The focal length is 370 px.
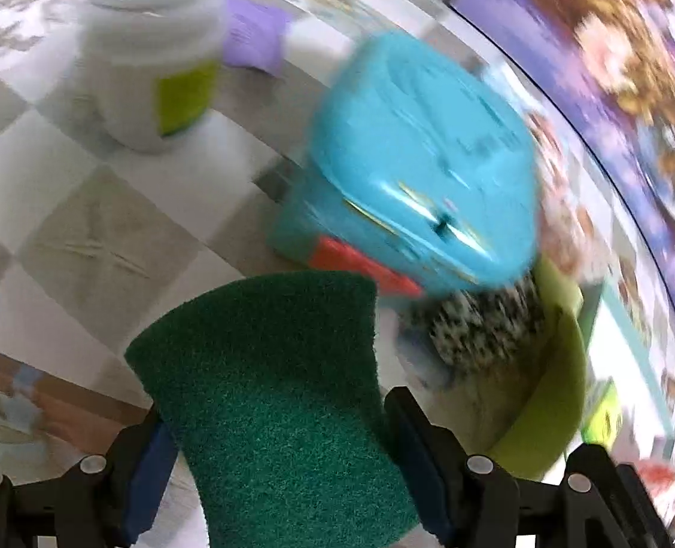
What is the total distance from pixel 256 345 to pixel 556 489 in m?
0.09

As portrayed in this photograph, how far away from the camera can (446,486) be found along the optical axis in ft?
0.23

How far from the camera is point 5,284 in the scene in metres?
0.11

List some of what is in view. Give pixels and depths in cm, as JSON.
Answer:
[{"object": "dark green scouring sponge", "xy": [260, 352], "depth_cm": 9.2}]

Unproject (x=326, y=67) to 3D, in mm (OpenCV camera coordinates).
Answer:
(-3, -133, 209)

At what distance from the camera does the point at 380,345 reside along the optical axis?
173 mm

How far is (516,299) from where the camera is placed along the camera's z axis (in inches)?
6.41

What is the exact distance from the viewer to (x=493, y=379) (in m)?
0.20

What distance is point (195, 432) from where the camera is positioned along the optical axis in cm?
8.2

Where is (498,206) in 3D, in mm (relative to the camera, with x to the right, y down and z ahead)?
(50, -21, 104)

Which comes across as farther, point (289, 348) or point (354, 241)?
point (354, 241)

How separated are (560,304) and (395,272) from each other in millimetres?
93

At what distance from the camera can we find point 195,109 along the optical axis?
0.14m

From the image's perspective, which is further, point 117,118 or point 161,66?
point 117,118

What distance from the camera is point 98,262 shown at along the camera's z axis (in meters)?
0.13

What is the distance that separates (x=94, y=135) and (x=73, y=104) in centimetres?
2.9

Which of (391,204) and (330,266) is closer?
(391,204)
